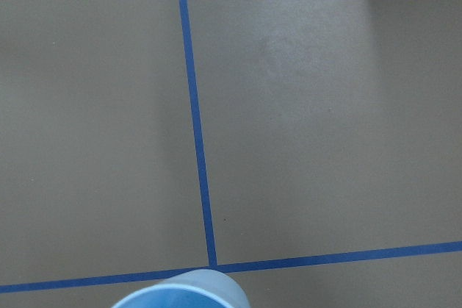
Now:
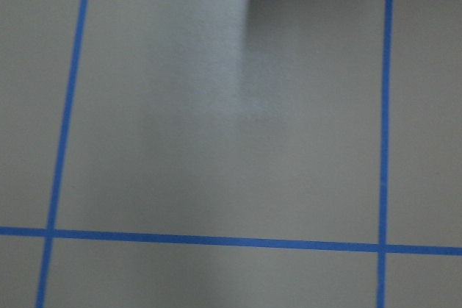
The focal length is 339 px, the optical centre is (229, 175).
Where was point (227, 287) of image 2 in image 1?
[414, 301]
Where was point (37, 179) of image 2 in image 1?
[188, 217]
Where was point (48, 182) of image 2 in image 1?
[198, 219]
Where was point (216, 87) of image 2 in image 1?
[353, 82]
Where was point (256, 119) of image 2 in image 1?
[409, 107]
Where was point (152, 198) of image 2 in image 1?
[308, 216]
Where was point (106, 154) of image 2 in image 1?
[250, 179]
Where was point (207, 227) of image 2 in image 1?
[377, 238]
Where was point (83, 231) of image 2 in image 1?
[244, 263]
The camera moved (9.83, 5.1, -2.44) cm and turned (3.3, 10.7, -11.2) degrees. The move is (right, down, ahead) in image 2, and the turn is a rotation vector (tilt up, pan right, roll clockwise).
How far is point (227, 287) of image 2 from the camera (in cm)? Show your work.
Same point in image 1: (414, 301)
Lens distortion: small
With the camera's turn undone = (414, 301) rotated by (-3.3, -10.7, 11.2) degrees = (315, 340)
Parallax in x = 315 − 227 = 88 px
Pixels from centre = 315 − 229 = 86 px
Depth = (focal length × move right − pixels from centre × move ahead) ÷ parallax = (339 × 9.83 − 86 × (-2.44)) ÷ 88 = (3332.37 − (-209.84)) ÷ 88 = 3542.21 ÷ 88 = 40.3 cm
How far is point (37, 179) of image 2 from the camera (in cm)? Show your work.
Same point in image 1: (188, 217)
Lens distortion: small
With the camera's turn undone = (188, 217) rotated by (-3.3, -10.7, 11.2) degrees = (111, 224)
Parallax in x = 111 − 37 = 74 px
Pixels from centre = 111 − 229 = -118 px
Depth = (focal length × move right − pixels from centre × move ahead) ÷ parallax = (339 × 9.83 − (-118) × (-2.44)) ÷ 74 = (3332.37 − 287.92) ÷ 74 = 3044.45 ÷ 74 = 41.1 cm
